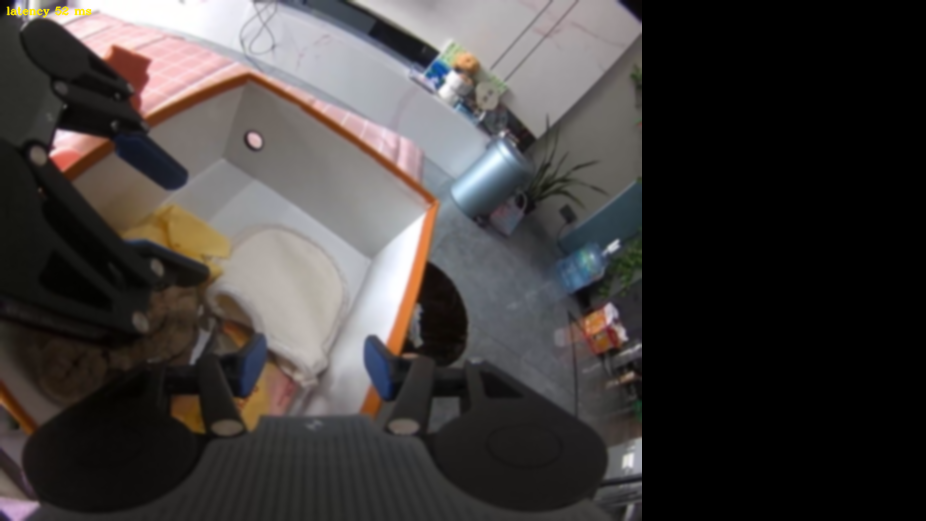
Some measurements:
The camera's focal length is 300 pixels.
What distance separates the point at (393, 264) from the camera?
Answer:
About 9.8 inches.
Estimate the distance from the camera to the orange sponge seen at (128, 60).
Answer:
About 9.0 inches.
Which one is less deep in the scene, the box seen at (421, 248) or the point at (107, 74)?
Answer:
The point at (107, 74).
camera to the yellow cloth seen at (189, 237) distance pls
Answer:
About 8.3 inches.
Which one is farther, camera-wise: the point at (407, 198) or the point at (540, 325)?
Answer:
The point at (540, 325).
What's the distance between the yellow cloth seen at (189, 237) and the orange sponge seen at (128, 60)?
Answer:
About 9.6 inches.
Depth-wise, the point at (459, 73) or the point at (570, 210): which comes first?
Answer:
The point at (459, 73).
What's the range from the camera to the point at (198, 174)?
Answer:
About 11.1 inches.
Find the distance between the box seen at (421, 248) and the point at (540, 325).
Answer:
About 60.1 inches.
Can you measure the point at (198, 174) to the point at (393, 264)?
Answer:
About 8.3 inches.
